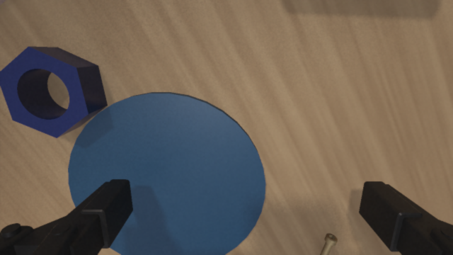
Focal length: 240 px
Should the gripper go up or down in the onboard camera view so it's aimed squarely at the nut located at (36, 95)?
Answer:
Up
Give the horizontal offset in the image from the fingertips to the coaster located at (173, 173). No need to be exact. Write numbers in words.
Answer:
Thirty-six millimetres left
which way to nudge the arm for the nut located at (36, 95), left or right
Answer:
Left
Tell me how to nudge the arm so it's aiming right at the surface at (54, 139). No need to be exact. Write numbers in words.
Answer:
Ninety-five millimetres left; twenty millimetres up
